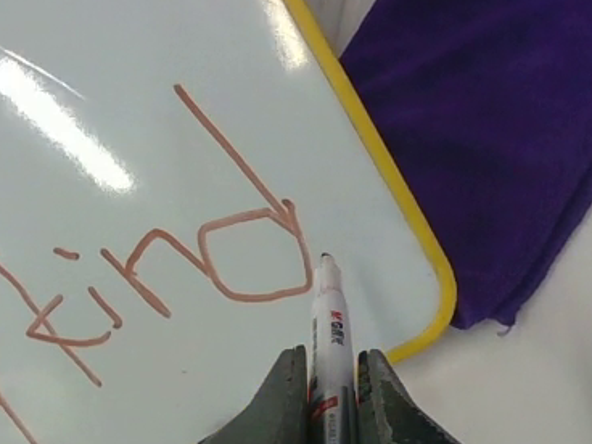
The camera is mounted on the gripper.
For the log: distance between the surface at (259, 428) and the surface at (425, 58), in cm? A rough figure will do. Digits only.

27

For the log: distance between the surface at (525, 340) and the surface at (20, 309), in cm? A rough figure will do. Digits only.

19

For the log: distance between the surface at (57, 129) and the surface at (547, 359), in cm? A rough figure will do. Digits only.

19

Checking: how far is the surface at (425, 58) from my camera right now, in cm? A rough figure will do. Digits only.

34

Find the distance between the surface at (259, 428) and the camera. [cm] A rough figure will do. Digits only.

10

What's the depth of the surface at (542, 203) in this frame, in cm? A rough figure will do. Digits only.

27

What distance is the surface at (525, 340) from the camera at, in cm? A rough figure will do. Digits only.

25

